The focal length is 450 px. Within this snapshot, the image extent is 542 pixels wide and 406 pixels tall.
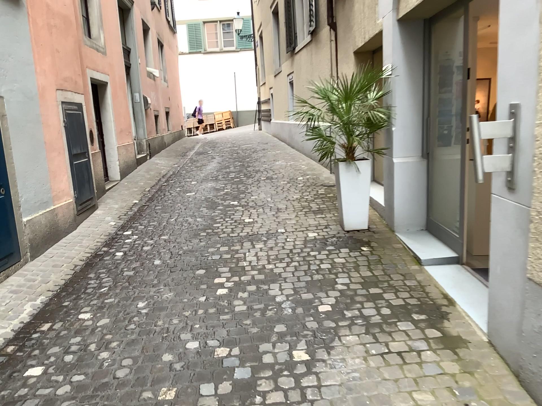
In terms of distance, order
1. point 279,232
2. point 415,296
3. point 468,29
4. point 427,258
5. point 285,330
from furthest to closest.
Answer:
point 279,232 → point 468,29 → point 427,258 → point 415,296 → point 285,330

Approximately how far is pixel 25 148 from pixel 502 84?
3.73m

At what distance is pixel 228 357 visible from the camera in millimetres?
2500

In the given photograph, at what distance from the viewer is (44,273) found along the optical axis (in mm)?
3842

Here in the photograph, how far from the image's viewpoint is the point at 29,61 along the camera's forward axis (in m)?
4.12

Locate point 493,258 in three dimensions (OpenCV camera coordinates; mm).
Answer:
(1182, 286, 2350)

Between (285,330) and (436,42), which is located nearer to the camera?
(285,330)

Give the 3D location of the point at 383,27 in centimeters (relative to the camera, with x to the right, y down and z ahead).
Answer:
(109, -164, 420)

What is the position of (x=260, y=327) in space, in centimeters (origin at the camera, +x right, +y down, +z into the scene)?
(-4, 77, 279)

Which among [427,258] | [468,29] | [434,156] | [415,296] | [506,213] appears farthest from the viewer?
[434,156]

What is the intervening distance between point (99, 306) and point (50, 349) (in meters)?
0.55

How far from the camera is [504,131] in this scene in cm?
205

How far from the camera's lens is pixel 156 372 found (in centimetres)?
242

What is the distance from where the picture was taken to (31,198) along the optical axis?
13.1 feet

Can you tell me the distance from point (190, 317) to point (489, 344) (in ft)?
5.89

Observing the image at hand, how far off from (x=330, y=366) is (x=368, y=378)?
8.2 inches

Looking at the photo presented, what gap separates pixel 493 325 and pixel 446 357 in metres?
0.32

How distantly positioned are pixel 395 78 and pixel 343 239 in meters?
1.57

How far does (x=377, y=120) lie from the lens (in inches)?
164

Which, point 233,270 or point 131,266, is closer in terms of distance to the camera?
point 233,270

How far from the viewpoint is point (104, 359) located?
257cm

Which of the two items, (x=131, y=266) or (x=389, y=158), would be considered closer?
(x=131, y=266)

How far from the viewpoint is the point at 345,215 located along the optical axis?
448 cm
